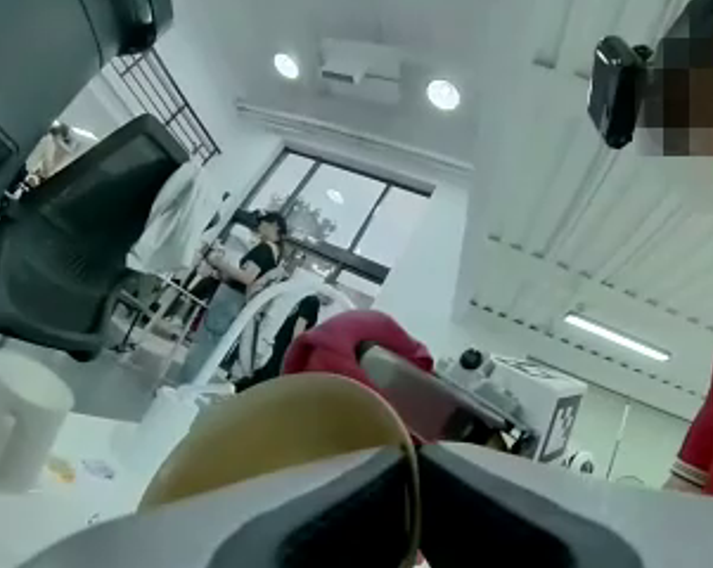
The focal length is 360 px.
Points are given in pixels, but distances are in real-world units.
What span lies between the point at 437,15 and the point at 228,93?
4218mm

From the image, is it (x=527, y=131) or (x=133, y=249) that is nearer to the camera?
(x=133, y=249)

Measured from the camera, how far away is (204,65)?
5162 mm

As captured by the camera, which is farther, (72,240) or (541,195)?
(541,195)

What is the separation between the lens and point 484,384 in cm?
24.0

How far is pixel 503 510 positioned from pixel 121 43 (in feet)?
2.344

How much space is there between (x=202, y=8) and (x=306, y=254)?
4.243 metres

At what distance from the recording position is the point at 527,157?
2.196 metres

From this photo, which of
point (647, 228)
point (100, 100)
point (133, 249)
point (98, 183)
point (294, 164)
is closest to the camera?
point (98, 183)

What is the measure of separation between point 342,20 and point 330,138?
2.120 m

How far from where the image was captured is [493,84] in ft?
6.192

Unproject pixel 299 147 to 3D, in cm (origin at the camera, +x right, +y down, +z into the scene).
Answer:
(-107.3, -248.6, 631.1)

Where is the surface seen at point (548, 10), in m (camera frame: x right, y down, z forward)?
(0.923, -1.373, 1.348)

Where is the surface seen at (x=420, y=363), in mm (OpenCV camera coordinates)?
(35, 44, 192)

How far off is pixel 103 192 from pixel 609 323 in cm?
386.5

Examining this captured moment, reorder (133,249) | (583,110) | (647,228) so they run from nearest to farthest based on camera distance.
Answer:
(133,249)
(583,110)
(647,228)

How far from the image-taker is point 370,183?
586.2cm

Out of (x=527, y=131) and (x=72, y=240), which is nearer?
(x=72, y=240)

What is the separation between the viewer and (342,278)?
17.448 ft

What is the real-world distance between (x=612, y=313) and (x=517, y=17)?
2.717 m

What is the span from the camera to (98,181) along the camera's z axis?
0.692 metres

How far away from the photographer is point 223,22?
4.749 metres

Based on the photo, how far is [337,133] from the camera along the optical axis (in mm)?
5650
